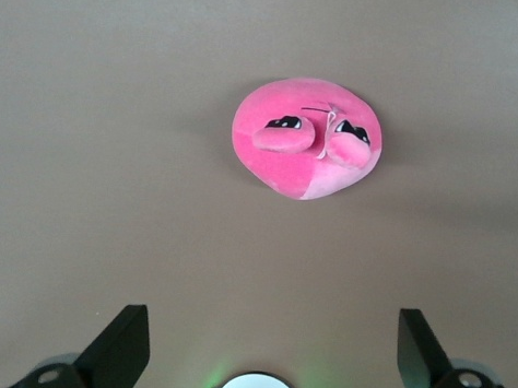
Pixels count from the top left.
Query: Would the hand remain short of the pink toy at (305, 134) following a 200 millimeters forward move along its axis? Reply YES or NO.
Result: YES
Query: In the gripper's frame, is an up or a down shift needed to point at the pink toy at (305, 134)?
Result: up
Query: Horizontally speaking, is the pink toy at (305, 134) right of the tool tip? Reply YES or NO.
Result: YES
